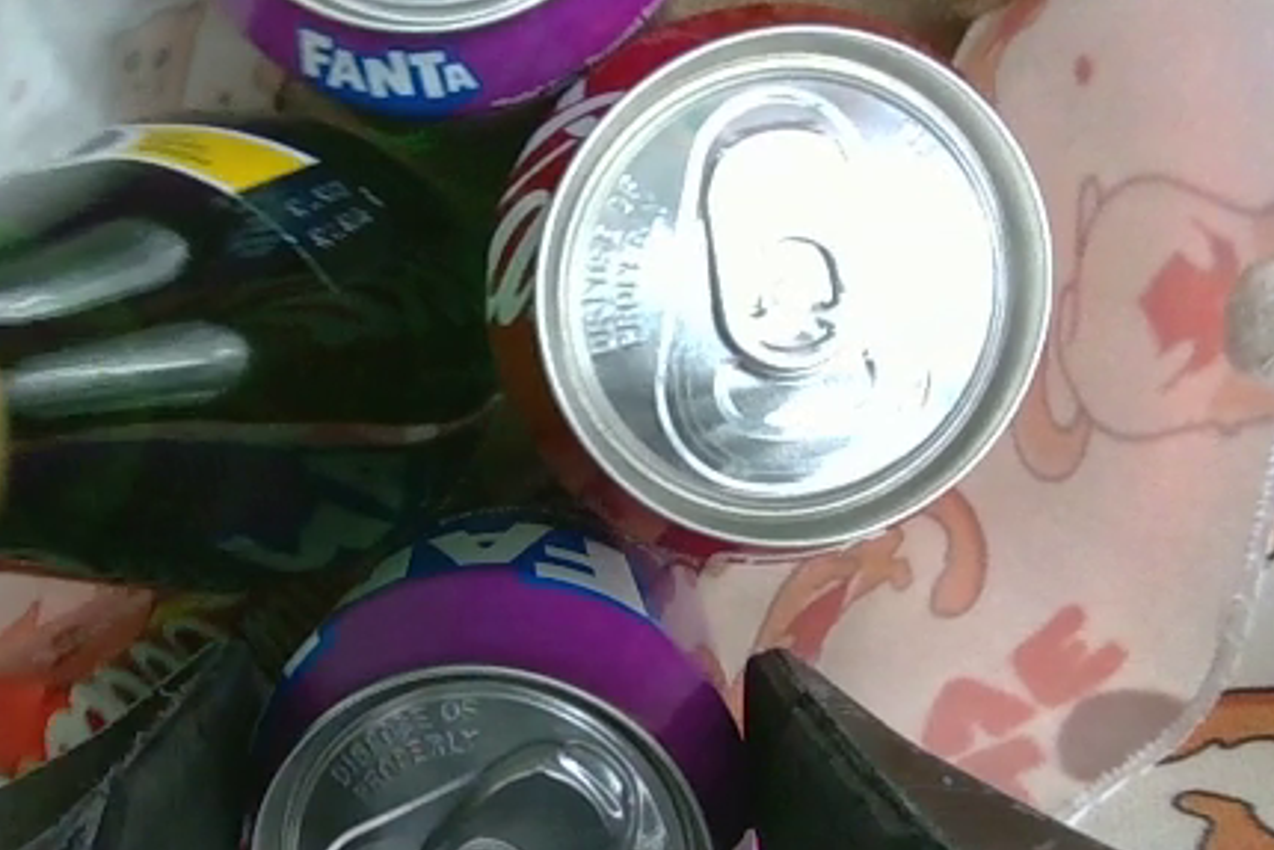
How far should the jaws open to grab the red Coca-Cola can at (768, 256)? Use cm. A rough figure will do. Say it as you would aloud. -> six centimetres
